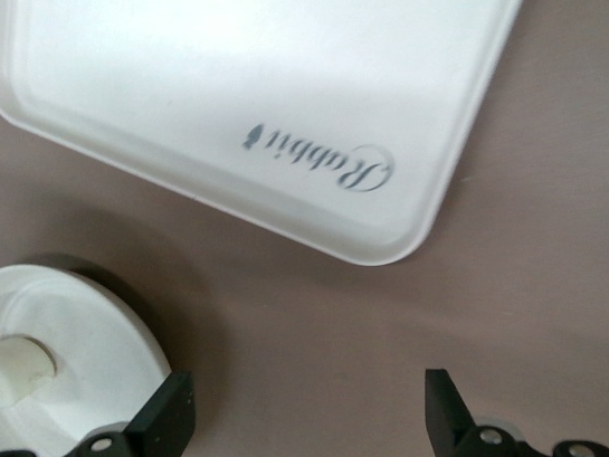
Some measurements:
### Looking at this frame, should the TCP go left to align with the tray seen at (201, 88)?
yep

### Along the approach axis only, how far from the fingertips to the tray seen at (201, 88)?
roughly 4 in

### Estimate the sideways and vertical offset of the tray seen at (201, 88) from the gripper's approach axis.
3 in to the left, 5 in up

